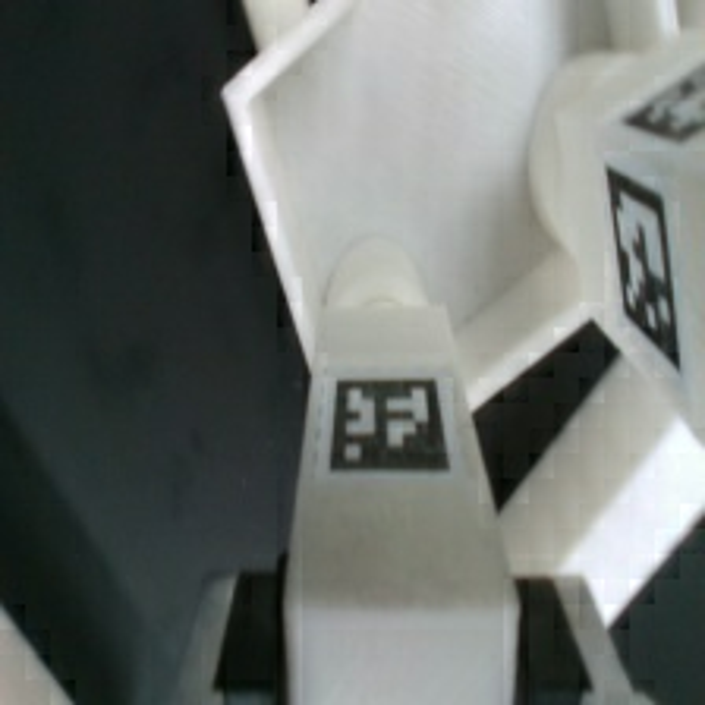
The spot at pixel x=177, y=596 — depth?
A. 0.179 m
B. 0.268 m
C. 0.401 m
A
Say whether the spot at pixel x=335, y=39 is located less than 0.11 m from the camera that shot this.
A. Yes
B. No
B
